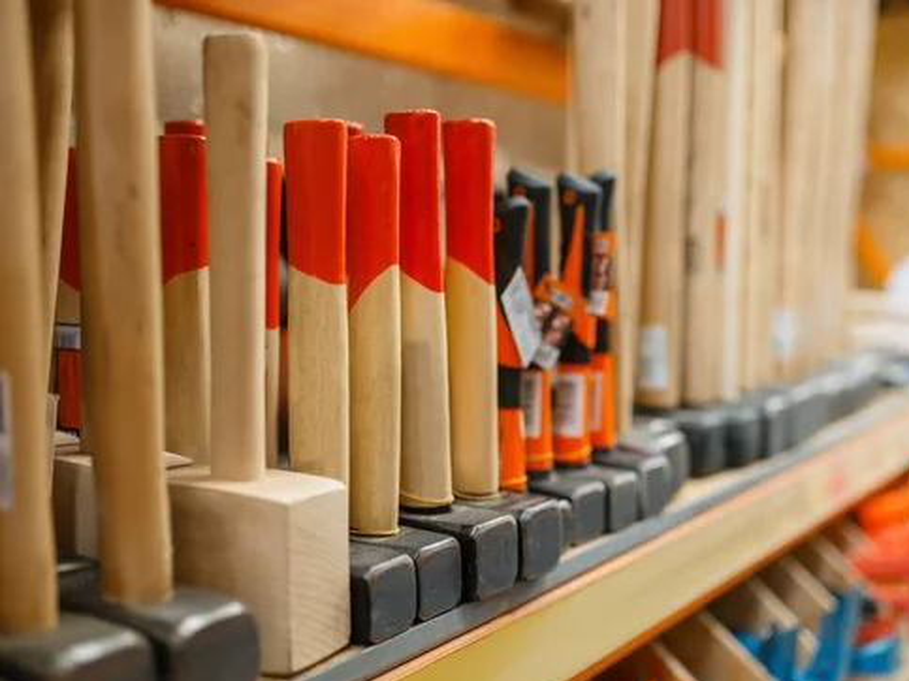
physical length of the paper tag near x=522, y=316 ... 6.6 cm
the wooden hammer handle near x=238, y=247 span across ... 2.9 cm
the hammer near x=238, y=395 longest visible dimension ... 35.9 cm
